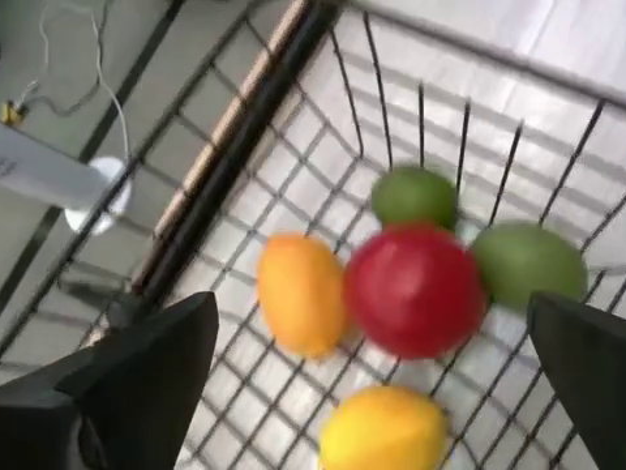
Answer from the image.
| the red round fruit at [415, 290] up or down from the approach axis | down |
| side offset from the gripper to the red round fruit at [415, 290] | 3 cm to the right |
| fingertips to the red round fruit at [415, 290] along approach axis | 8 cm |
